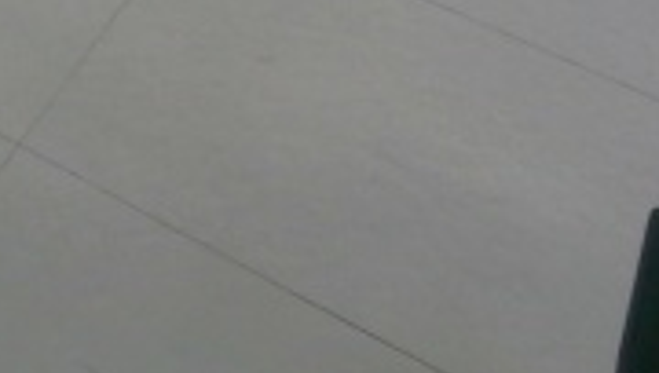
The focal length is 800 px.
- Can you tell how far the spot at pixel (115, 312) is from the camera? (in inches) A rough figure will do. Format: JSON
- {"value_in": 7}
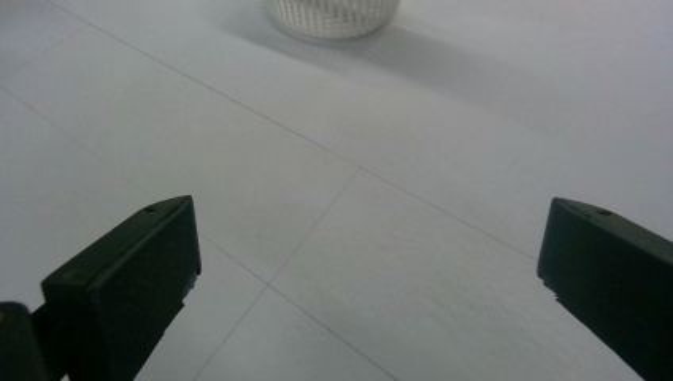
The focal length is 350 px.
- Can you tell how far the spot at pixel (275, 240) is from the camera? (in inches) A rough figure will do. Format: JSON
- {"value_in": 8}
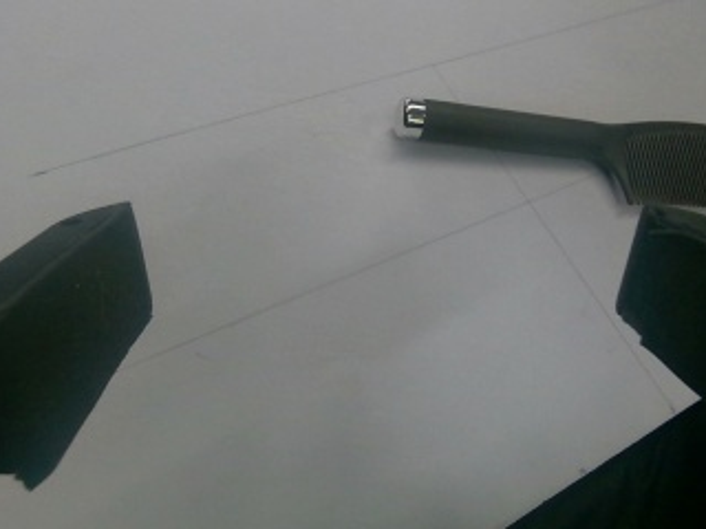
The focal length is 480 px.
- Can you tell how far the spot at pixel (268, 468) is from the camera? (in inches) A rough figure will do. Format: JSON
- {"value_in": 6}
